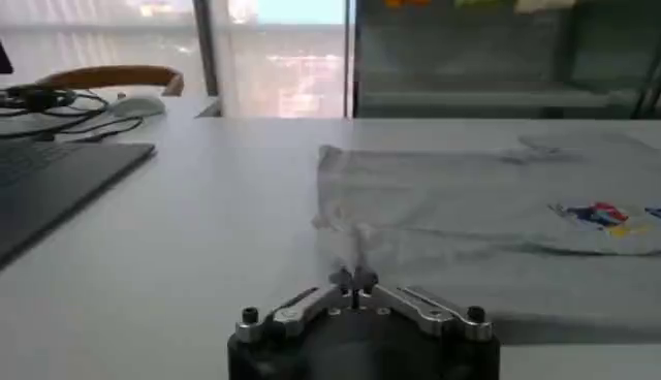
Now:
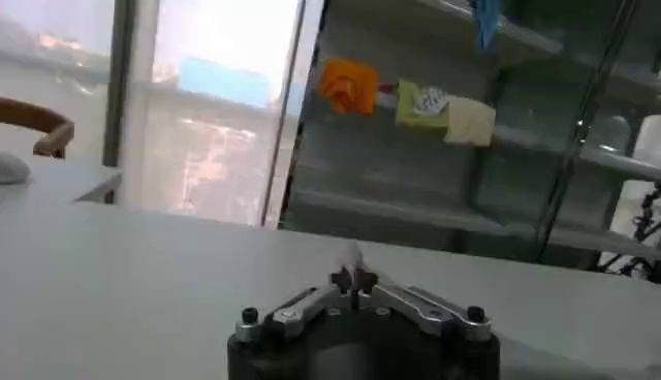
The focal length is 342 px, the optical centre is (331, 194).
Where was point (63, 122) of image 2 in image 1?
[174, 74]
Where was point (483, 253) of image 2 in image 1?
hidden
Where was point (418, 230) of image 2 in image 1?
[503, 119]
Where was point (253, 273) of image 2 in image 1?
[315, 143]
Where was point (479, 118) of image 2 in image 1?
out of view
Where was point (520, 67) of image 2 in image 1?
out of view
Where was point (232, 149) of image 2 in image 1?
[309, 71]
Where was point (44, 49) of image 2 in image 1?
[145, 18]
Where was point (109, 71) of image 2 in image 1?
[196, 23]
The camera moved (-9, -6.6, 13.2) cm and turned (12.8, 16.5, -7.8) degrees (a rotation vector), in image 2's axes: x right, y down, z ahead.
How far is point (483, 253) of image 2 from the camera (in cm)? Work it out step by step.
In image 1: hidden, so can't triangulate
Depth ≈ 152.0 cm
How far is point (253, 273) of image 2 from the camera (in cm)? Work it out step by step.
In image 1: (315, 143)
Lens distortion: small
Corrected for the turn = (315, 143) rotated by (-12.8, -16.5, 7.8) degrees = (215, 211)
Disparity in y = 211 - 273 = -62 px
Pixels from centre = 211 - 194 = 17 px
Depth = (focal length · move down - pixels from centre · move ahead) / disparity = (342 · (-6.6) - 17 · 13.2) / (-62) = (-2257.2 - 224.4) / (-62) = -2481.6 / (-62) = 40.0 cm
